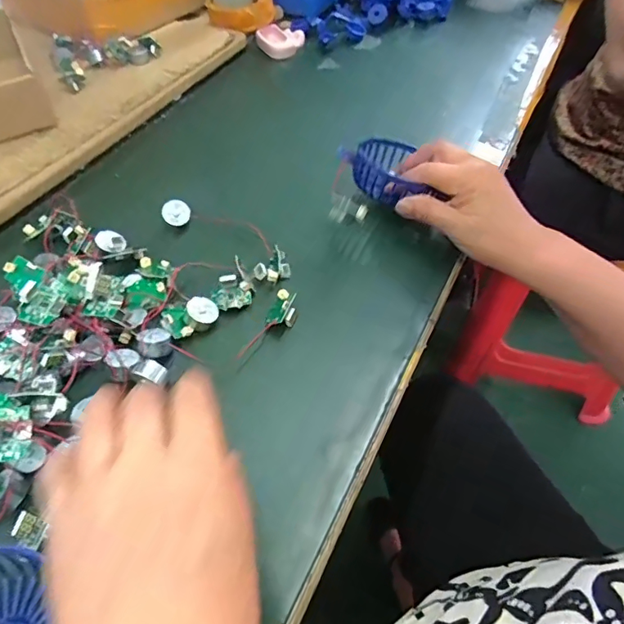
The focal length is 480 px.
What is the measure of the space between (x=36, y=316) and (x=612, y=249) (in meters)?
0.74

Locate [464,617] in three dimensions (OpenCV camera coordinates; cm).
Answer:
(10.9, 21.8, 33.9)

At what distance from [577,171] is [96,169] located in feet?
2.06

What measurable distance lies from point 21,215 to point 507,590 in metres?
0.51

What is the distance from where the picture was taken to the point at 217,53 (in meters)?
0.58

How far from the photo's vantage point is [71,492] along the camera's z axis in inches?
7.58

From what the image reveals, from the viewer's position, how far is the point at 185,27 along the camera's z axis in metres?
0.63

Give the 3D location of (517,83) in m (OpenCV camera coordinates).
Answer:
(0.256, -0.285, 0.589)

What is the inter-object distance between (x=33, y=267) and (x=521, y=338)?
85.5 cm

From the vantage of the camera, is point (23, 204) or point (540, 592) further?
point (23, 204)

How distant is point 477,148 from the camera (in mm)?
522

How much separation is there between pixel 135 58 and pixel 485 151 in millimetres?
425

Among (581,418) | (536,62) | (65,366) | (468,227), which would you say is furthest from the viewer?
(581,418)

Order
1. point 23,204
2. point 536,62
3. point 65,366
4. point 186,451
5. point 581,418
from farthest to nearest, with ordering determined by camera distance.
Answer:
point 581,418, point 536,62, point 23,204, point 65,366, point 186,451

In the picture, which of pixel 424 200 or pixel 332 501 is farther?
pixel 424 200

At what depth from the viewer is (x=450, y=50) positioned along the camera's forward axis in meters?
0.67

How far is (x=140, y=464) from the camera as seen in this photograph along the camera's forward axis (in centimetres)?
19.4

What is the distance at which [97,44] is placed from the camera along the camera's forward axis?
55.9cm

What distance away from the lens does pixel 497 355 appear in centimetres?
101.4

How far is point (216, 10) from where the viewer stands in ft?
2.06

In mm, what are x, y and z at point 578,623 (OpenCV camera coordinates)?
(142, 166, 252)

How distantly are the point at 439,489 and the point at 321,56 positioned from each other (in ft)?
1.93

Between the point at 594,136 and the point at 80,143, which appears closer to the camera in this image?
the point at 80,143
